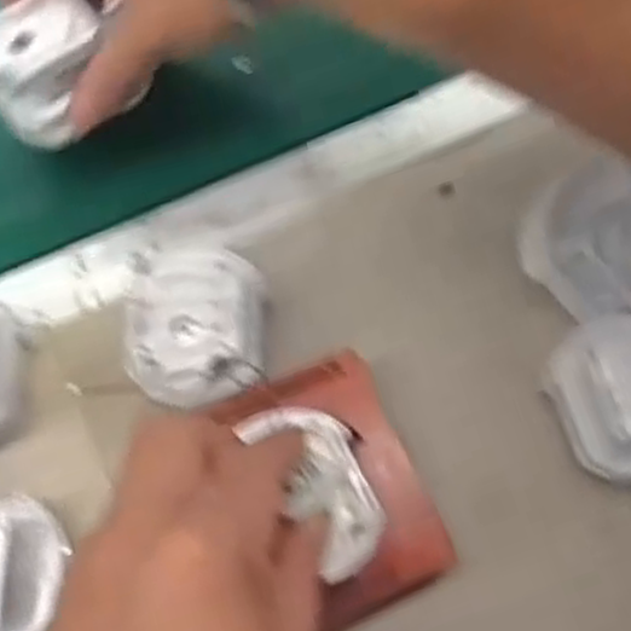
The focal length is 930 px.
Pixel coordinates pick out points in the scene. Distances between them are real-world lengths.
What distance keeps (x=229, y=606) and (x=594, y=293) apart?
22.1 cm

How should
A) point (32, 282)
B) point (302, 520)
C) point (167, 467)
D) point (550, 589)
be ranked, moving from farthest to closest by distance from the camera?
point (32, 282)
point (550, 589)
point (302, 520)
point (167, 467)

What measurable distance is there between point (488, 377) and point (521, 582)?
0.091 metres

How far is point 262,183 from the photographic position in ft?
1.531

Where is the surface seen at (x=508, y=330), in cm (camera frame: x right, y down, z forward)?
(9.1, 0.7, 43.3)

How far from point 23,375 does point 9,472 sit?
0.138ft

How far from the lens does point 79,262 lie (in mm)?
451

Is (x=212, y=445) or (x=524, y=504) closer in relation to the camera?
(x=212, y=445)

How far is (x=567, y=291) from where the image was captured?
40.9cm

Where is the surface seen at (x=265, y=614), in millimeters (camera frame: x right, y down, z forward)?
(-14, 84, 264)

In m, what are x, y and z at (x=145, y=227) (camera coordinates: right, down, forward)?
(-0.082, -0.043, 0.454)

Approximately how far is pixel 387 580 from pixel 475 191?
0.193 metres

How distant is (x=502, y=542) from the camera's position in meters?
0.410

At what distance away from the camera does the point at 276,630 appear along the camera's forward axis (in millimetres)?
269

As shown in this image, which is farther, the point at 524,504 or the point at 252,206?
the point at 252,206

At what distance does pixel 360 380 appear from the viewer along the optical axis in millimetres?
399

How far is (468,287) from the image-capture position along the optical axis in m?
0.448

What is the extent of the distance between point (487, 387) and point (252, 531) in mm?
187

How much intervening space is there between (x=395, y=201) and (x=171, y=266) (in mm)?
126

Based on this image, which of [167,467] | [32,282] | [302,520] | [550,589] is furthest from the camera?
[32,282]

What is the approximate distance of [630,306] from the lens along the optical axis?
39.1 cm

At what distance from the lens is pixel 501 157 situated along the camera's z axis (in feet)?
1.476

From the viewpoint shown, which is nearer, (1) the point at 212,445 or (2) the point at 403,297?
(1) the point at 212,445
